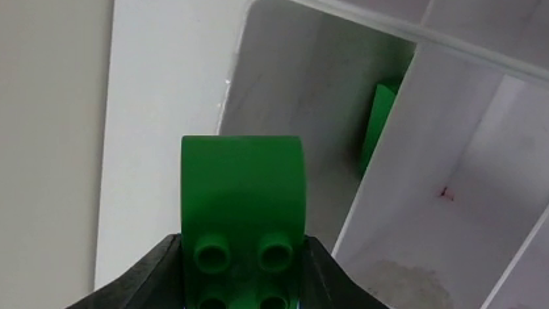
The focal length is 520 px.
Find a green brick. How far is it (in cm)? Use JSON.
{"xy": [242, 228], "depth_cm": 13.1}
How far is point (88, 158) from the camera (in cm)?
47.1
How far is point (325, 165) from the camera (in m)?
0.244
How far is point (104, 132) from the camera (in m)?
0.471
